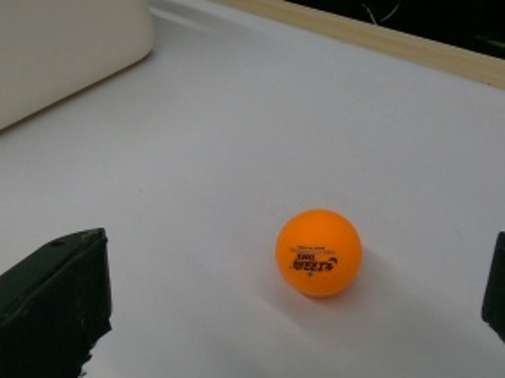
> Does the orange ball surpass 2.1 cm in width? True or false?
True.
